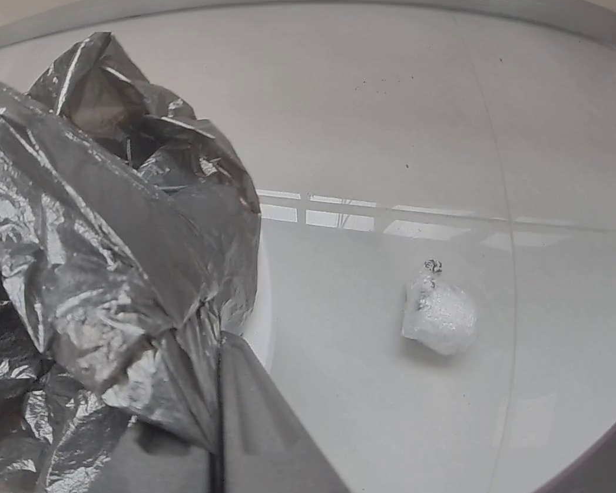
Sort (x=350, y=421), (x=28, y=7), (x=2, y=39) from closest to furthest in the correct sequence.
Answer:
(x=350, y=421) < (x=28, y=7) < (x=2, y=39)

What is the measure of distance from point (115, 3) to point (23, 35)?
1.383 ft

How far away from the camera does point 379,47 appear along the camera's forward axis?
0.477 meters

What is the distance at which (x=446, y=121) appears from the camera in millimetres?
432

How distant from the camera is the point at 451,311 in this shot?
30.5 centimetres

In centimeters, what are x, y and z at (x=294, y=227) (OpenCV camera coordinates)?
(-1.6, -2.3, 38.7)

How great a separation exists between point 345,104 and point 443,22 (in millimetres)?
309

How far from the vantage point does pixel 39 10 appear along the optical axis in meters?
0.404

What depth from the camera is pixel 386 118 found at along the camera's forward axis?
43.2 centimetres

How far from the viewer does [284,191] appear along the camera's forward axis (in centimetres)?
40.0

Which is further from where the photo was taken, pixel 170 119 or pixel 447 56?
pixel 447 56

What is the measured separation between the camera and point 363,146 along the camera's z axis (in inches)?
16.50

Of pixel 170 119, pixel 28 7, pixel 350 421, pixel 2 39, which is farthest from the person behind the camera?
pixel 2 39

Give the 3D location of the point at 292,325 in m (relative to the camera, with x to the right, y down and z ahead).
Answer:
(-0.015, 0.089, 0.355)

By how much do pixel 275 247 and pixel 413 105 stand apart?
29.8 cm

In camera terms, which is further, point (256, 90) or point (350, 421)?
point (256, 90)

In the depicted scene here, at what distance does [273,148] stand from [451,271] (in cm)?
27.9

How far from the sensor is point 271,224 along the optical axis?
0.388 meters

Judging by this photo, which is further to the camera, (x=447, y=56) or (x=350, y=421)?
(x=447, y=56)

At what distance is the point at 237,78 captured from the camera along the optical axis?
45.7 cm

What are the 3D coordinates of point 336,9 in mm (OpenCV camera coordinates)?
(89, -461, 513)

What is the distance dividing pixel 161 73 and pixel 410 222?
0.497m

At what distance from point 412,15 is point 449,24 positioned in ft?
0.247
